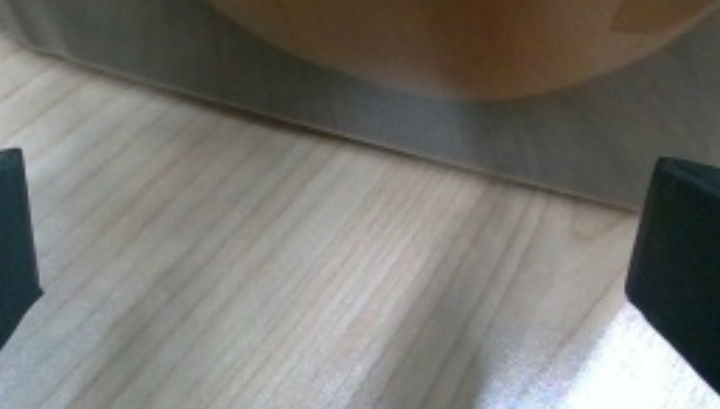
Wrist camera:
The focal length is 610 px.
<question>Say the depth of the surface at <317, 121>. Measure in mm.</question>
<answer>136</answer>
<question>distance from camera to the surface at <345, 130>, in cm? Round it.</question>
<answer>14</answer>
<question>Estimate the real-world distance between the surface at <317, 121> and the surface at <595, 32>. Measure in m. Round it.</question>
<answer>0.06</answer>
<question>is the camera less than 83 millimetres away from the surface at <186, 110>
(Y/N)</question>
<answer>N</answer>
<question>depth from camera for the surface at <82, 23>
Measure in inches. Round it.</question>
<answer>5</answer>
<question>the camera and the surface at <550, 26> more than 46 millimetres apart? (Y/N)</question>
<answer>Y</answer>
